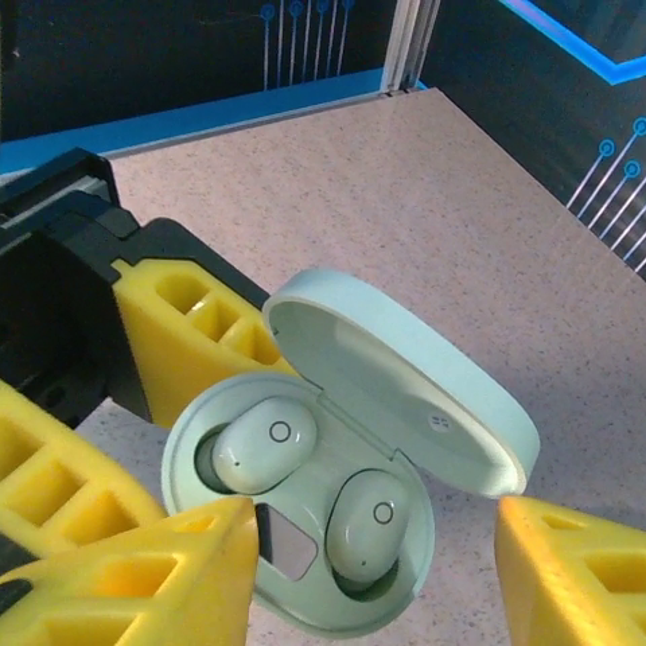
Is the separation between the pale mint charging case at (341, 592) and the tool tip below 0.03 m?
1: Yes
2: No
1
